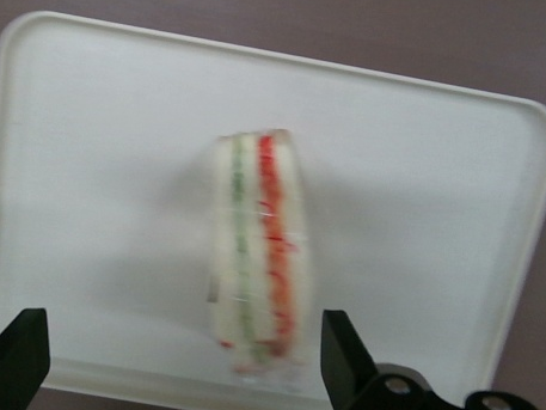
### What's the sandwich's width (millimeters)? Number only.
57

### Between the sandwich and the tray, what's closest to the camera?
sandwich

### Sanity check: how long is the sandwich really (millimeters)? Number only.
149

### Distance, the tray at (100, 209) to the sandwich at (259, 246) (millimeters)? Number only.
124

